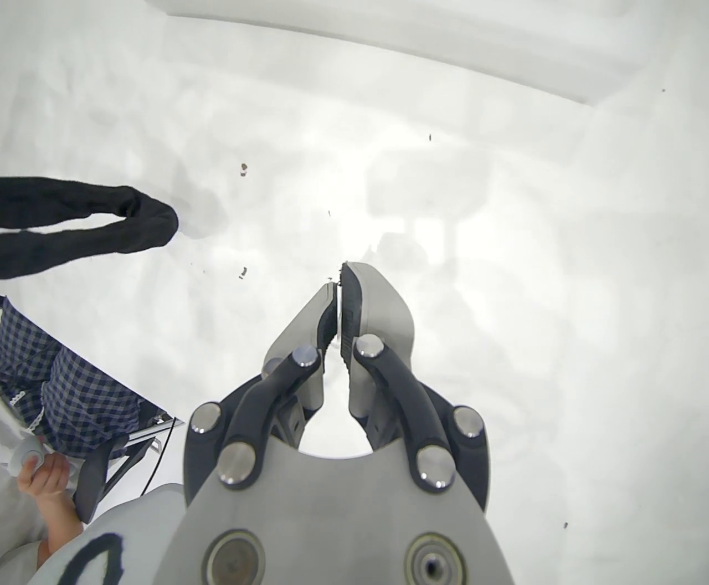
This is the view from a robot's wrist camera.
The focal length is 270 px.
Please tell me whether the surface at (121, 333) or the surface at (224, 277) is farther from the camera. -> the surface at (121, 333)
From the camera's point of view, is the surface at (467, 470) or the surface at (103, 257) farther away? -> the surface at (103, 257)
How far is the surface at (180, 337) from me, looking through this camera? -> 273 mm
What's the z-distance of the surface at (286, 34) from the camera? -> 168 mm
